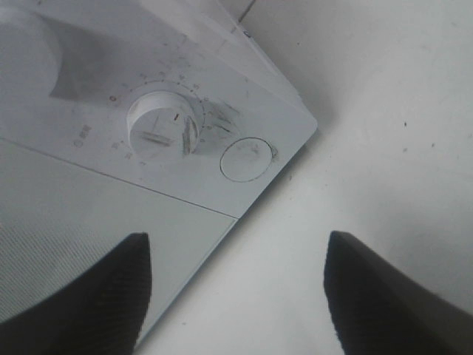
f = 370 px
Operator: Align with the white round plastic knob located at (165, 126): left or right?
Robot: left
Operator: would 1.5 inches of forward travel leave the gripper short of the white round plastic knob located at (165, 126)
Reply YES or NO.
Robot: YES
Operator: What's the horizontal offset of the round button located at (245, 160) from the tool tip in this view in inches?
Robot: right 0.3 inches
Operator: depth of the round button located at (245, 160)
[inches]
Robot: 9.4 inches
